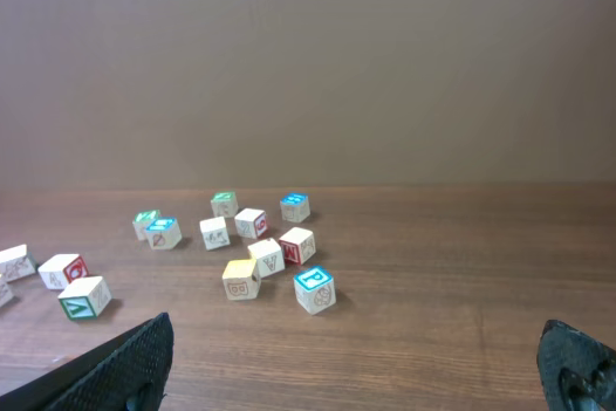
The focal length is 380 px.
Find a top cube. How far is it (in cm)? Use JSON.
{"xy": [295, 204], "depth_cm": 52.8}
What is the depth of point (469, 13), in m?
0.510
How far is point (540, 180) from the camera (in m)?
0.603
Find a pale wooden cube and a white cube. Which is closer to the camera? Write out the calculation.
Pale wooden cube: at (84, 299), depth ≈ 37.6 cm
White cube: at (14, 264), depth ≈ 45.1 cm
Comparison: 37.6 < 45.1
Answer: pale wooden cube
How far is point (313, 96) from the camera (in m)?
0.585
